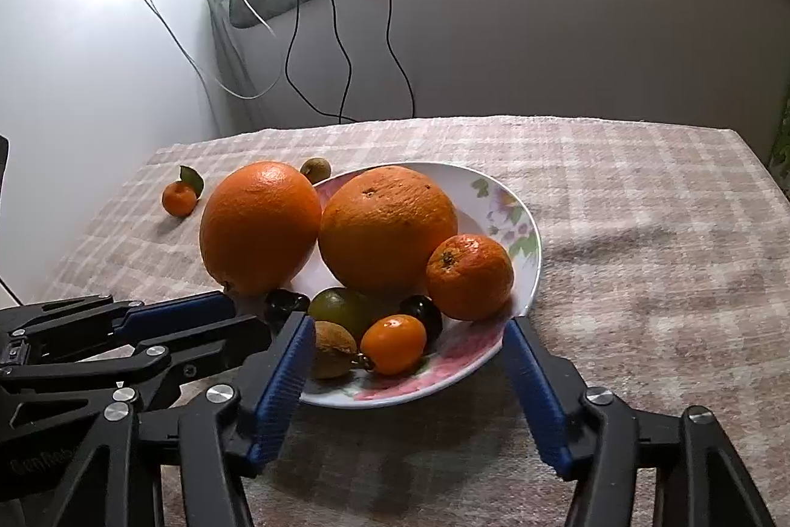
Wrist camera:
Question: Depth reading at the plate, in centimeters? Roughly is fine. Don't use digits.
Answer: twenty-two centimetres

Question: Is the small orange fruit near x=395, y=342's width bigger than 4 centimetres?
Answer: no

Question: How far from the small orange fruit near x=395, y=342 is the plate near x=489, y=208, in centimeters? Roughly is fine. Don't use digits.
Answer: eleven centimetres

